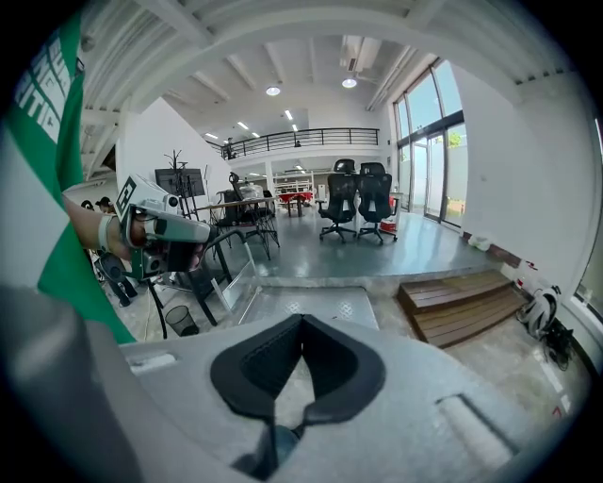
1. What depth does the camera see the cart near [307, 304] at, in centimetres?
118.0 cm, roughly.
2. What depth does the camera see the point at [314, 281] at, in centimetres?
136.5 cm, roughly.
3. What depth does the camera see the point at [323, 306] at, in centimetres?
114.3 cm, roughly.
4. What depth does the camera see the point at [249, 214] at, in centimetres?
230.9 cm, roughly.
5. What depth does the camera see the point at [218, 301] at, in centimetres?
149.0 cm, roughly.
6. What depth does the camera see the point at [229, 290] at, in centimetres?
87.9 cm, roughly.
